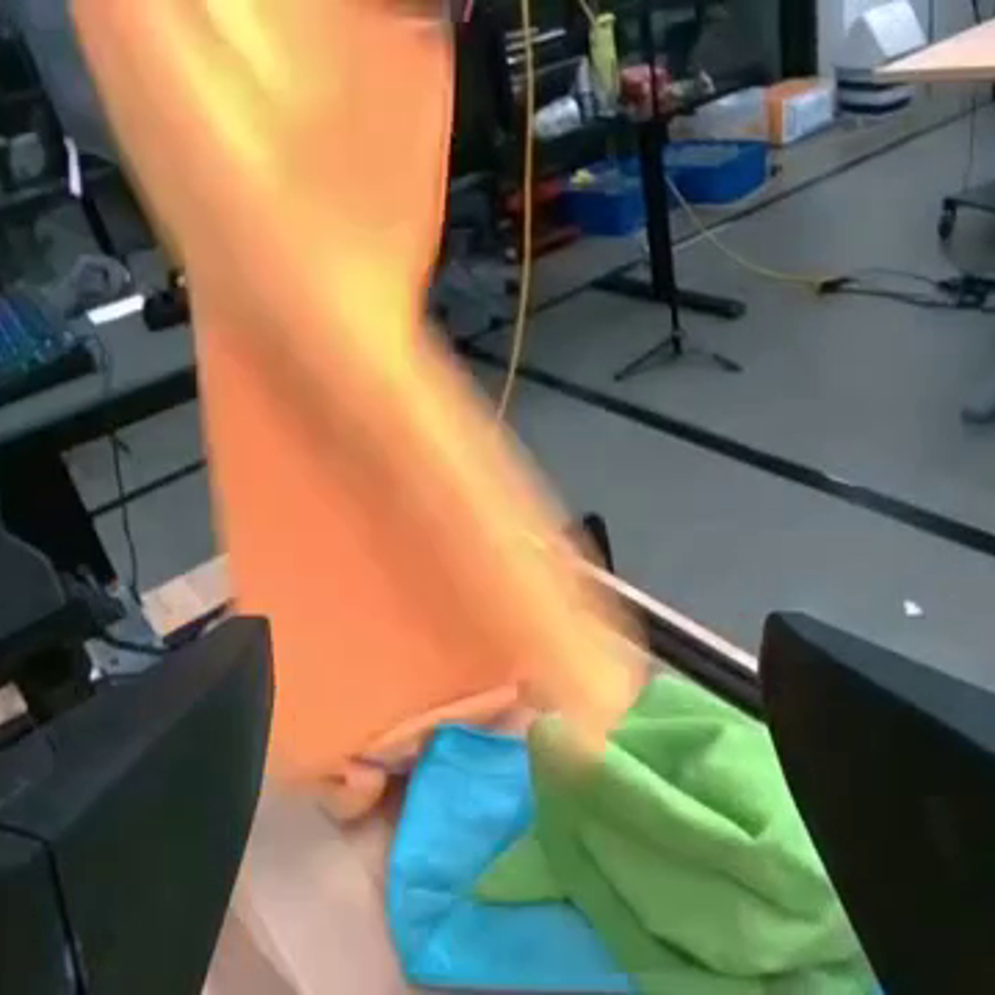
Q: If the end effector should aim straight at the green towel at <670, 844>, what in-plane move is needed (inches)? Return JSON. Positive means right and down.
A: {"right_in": 3.8, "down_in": 10.0}
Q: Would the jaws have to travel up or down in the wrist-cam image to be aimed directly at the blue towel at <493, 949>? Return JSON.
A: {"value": "down"}
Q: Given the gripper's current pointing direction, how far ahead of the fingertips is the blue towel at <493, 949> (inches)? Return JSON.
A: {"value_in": 10.4}
